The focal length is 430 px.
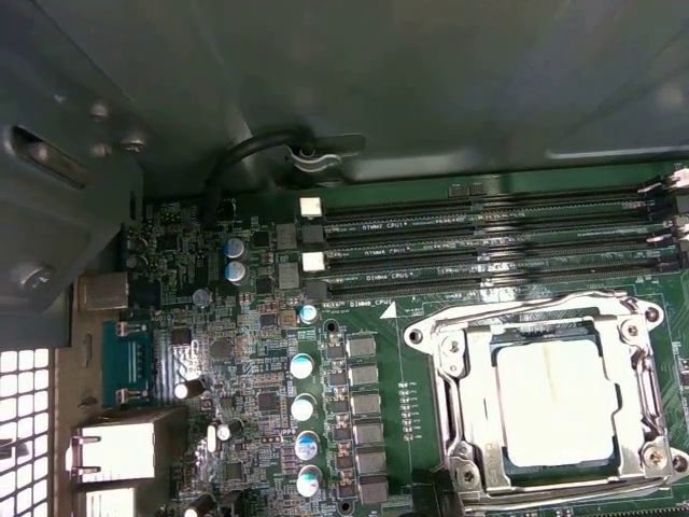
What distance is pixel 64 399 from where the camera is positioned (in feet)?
0.428

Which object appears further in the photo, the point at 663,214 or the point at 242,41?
the point at 663,214

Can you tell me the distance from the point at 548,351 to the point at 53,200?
161 millimetres

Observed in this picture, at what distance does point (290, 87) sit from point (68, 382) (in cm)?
11.3

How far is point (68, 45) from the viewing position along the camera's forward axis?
0.082 meters

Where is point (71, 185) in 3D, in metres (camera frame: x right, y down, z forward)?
(-0.063, -0.018, 0.098)

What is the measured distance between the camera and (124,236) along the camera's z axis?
0.166m

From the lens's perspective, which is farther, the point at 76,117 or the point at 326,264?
the point at 326,264

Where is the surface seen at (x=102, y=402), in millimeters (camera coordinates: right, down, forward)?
(-85, 48, 148)

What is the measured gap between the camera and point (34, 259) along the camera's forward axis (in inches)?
3.77

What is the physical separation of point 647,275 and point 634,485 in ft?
0.263

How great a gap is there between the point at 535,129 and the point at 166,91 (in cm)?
11.7

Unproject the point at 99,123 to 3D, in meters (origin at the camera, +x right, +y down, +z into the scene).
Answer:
(-0.061, -0.035, 0.105)

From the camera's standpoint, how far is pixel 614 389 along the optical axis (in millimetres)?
157

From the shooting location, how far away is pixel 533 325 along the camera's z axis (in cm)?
16.3

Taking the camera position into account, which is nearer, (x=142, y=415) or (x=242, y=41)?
(x=242, y=41)

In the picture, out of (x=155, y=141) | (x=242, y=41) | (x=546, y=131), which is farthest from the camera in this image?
(x=546, y=131)

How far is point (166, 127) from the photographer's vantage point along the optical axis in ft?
0.388

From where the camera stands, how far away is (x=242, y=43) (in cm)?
9.1

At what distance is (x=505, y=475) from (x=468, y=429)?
21mm

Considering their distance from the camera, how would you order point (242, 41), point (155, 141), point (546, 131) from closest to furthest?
point (242, 41) → point (155, 141) → point (546, 131)

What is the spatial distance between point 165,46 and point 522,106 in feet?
0.330

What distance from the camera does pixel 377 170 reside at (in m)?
0.171
